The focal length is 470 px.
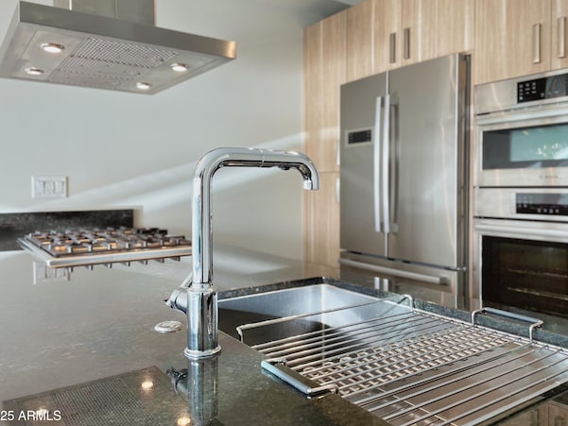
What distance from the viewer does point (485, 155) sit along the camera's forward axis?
2.19 m

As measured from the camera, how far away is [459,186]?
2.27 metres

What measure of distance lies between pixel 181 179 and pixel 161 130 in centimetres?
32

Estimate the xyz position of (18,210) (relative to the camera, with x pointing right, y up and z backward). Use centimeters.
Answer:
(-135, 1, -240)

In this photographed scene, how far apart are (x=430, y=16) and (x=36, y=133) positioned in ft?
6.97

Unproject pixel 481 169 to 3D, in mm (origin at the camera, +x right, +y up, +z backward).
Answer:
(927, 204, -2201)

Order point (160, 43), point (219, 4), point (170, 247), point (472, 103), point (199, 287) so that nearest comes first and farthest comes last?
point (199, 287) < point (160, 43) < point (170, 247) < point (472, 103) < point (219, 4)

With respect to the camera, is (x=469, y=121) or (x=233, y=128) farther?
(x=233, y=128)

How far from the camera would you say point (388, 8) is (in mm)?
2681

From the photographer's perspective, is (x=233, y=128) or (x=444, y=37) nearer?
(x=444, y=37)

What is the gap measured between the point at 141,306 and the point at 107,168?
74.4 inches

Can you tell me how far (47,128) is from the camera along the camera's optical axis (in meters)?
2.46

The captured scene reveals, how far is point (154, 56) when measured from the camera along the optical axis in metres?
1.71

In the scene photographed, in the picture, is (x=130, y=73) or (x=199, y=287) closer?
(x=199, y=287)

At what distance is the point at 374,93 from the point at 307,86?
2.66ft

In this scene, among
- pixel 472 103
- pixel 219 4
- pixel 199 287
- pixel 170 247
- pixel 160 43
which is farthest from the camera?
pixel 219 4

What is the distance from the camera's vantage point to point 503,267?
2.13 m

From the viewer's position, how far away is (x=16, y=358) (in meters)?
0.67

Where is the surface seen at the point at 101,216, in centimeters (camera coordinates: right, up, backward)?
(-101, -2, -262)

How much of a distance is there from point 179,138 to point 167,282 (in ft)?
6.01

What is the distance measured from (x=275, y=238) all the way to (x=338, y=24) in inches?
59.3

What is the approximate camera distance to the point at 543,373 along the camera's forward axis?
29.6 inches

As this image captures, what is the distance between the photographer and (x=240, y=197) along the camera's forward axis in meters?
3.18
